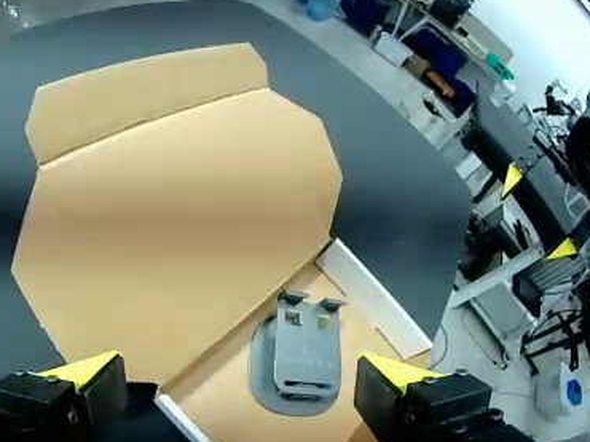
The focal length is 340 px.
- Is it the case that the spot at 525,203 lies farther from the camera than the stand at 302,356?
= Yes.
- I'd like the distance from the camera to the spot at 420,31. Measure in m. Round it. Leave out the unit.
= 3.61
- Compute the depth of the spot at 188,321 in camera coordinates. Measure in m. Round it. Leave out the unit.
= 0.19
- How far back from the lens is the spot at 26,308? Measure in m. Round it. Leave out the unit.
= 0.17
